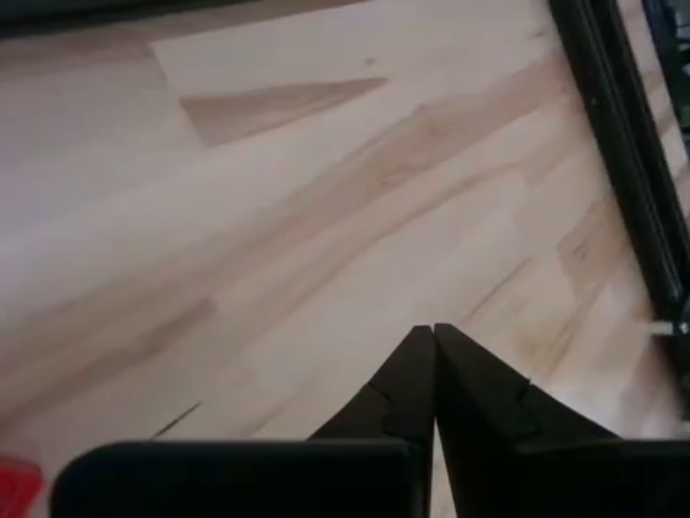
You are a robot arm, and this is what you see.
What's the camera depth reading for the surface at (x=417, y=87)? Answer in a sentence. The surface at (x=417, y=87) sits 0.247 m from the camera.
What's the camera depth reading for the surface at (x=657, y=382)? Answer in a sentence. The surface at (x=657, y=382) sits 0.371 m from the camera.
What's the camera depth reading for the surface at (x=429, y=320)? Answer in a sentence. The surface at (x=429, y=320) sits 0.231 m from the camera.
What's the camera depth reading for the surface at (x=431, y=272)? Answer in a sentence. The surface at (x=431, y=272) sits 0.236 m from the camera.
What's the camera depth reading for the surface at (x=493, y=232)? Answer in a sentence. The surface at (x=493, y=232) sits 0.269 m from the camera.
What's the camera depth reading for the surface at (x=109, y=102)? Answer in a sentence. The surface at (x=109, y=102) sits 0.162 m from the camera.
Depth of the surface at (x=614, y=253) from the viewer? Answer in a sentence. The estimated depth of the surface at (x=614, y=253) from the camera is 0.353 m.
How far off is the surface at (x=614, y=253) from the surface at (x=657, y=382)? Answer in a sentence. The actual distance between the surface at (x=657, y=382) and the surface at (x=614, y=253) is close to 0.123 m.
